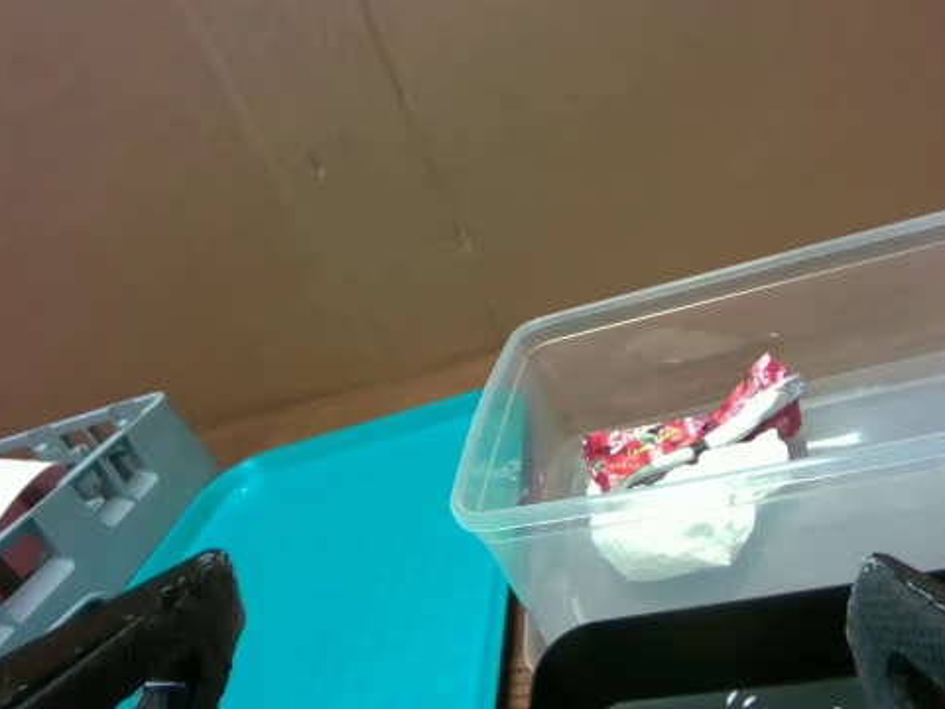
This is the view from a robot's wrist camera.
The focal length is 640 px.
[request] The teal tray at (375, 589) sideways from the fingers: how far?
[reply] Left: 10.3 cm
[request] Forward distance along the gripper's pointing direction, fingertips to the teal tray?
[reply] 22.2 cm
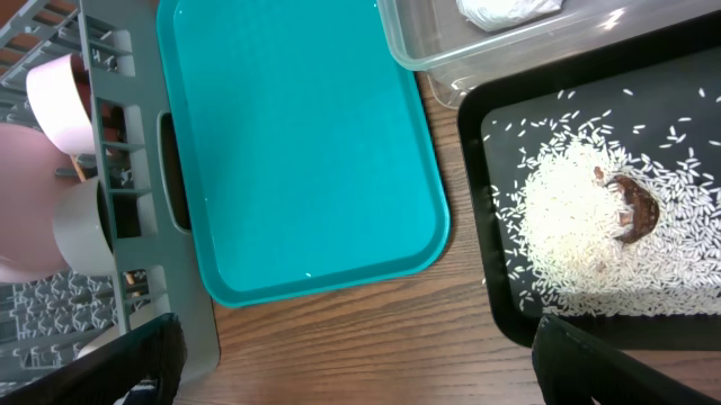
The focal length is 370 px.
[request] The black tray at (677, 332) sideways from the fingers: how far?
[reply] Right: 20.4 cm
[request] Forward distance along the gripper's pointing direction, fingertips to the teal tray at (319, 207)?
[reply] 26.2 cm
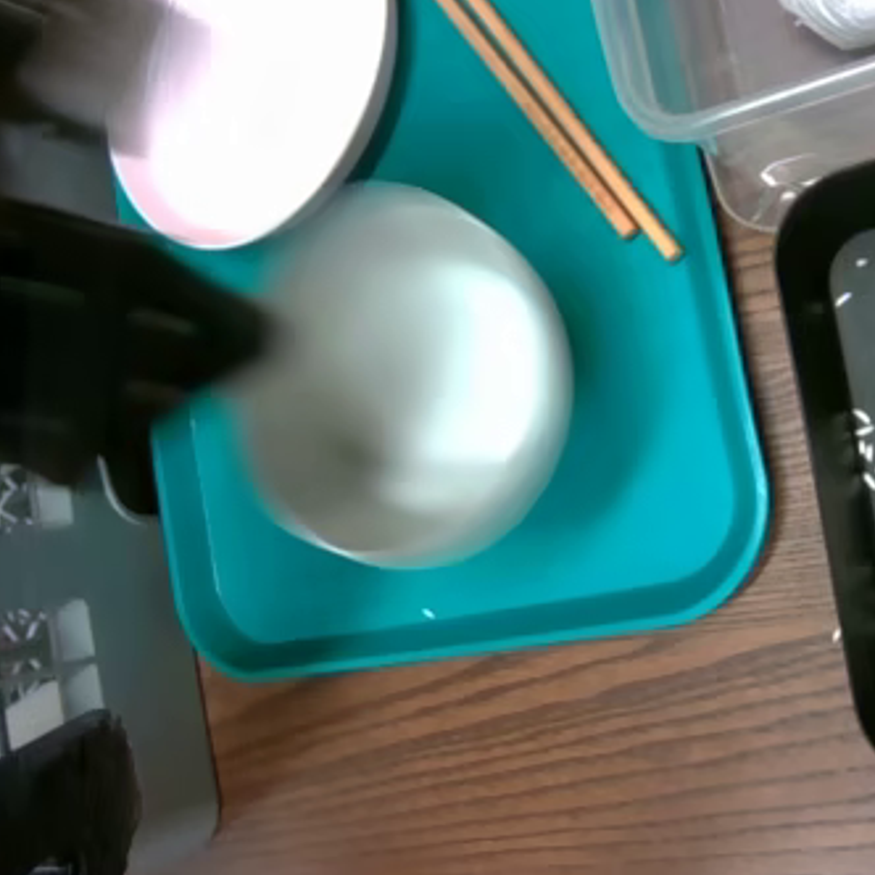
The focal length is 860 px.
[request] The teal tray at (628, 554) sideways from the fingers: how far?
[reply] Right: 3.3 cm
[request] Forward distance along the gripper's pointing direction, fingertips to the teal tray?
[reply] 21.5 cm
